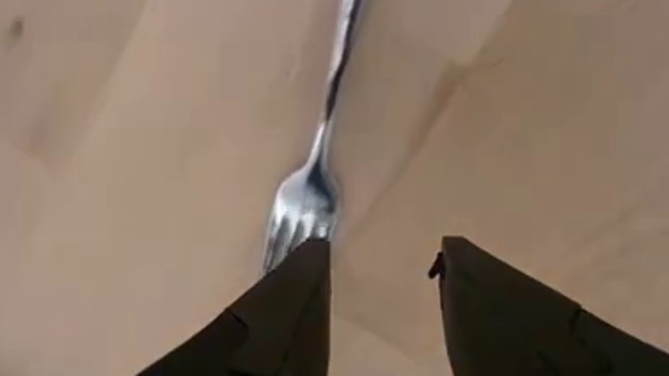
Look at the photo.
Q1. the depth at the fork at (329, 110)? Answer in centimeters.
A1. 17.7 centimeters

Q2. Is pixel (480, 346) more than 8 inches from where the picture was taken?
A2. no

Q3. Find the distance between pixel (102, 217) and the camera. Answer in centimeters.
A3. 19.7 centimeters

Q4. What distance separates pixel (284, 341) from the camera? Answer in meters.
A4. 0.066 meters

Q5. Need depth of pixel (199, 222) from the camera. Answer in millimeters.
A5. 194 millimeters

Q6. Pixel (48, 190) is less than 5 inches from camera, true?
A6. no

